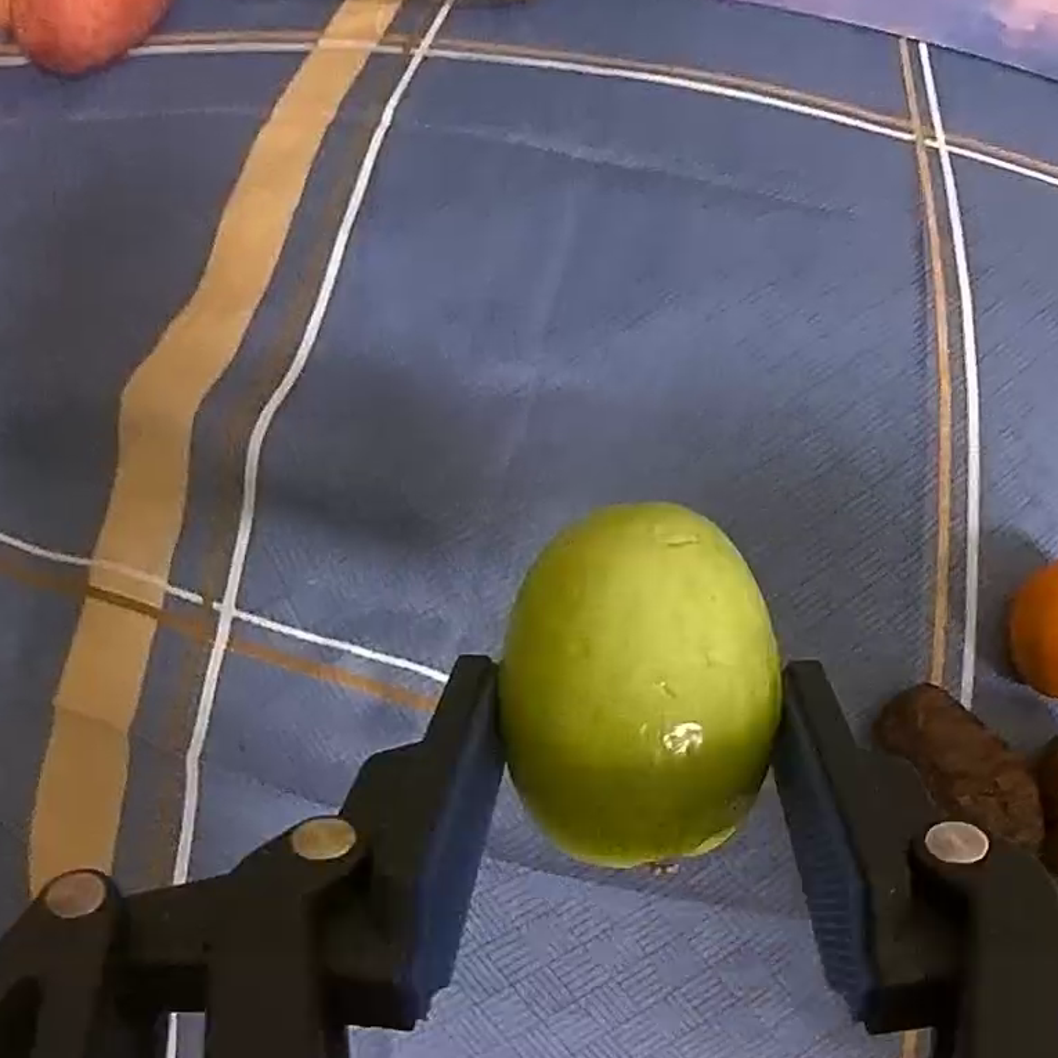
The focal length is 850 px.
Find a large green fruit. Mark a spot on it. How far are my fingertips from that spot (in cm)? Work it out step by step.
Where the fingertips would meet: pixel (624, 674), depth ≈ 13.1 cm
Large green fruit: pixel (641, 676), depth ≈ 10.1 cm
Ahead = object depth − fingertip depth = 10.1 − 13.1 = -3.0 cm
Right of the fingertips ≈ 0.2 cm
Down from the fingertips ≈ -0.8 cm
Total distance = √(ahead² + right² + down²) = √((-3.0)² + 0.2² + (-0.8)²) = 3.1 cm
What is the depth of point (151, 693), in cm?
19.0
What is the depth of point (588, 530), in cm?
11.5
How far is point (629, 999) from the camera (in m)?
0.17
